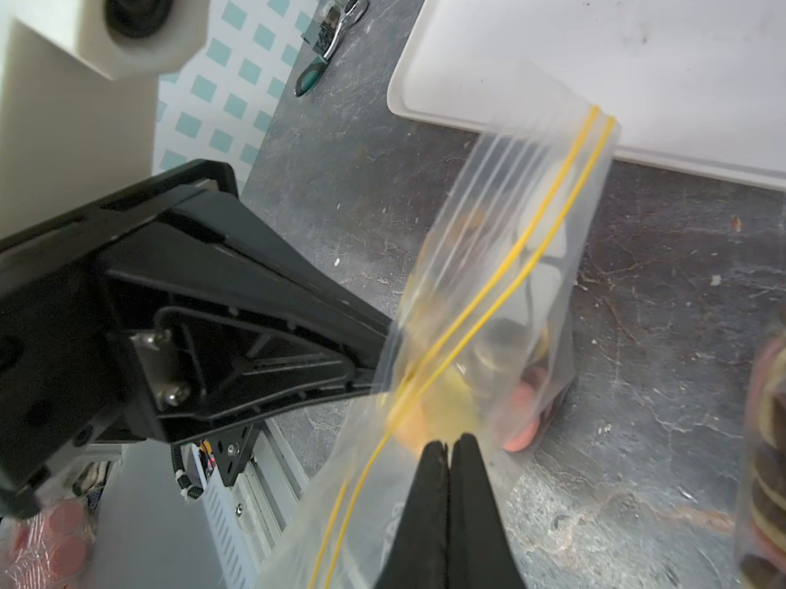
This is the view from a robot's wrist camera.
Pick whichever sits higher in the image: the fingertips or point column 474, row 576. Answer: The fingertips.
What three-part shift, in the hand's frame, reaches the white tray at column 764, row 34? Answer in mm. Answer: 147 millimetres right, then 89 millimetres up, then 143 millimetres forward.
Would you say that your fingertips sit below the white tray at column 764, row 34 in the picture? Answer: Yes.
